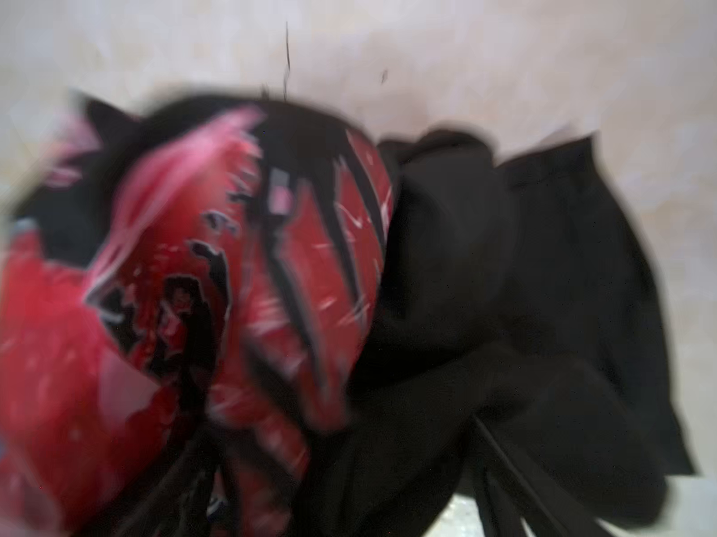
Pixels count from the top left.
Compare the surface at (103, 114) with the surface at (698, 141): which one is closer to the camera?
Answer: The surface at (103, 114)
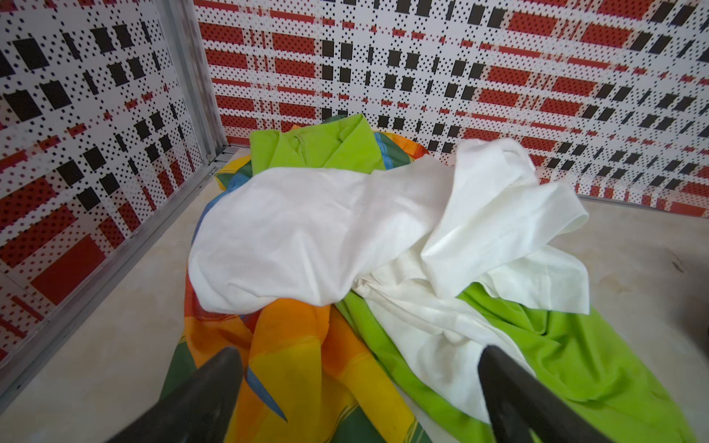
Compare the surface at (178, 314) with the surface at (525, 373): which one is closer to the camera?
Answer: The surface at (525, 373)
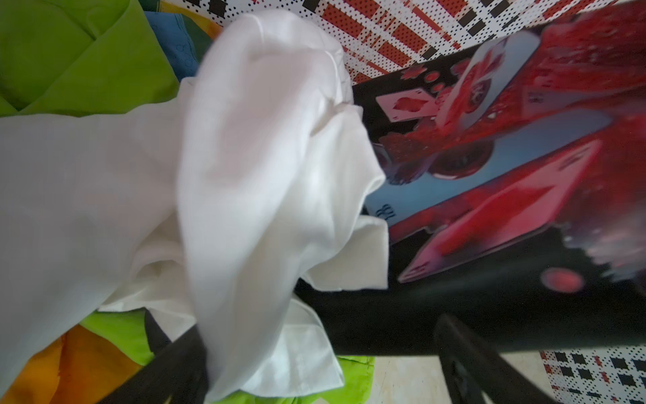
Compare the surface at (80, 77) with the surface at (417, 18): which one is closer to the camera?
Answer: The surface at (80, 77)
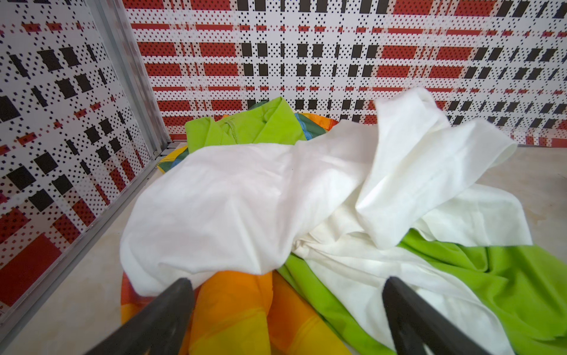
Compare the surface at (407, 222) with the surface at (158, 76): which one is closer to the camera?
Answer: The surface at (407, 222)
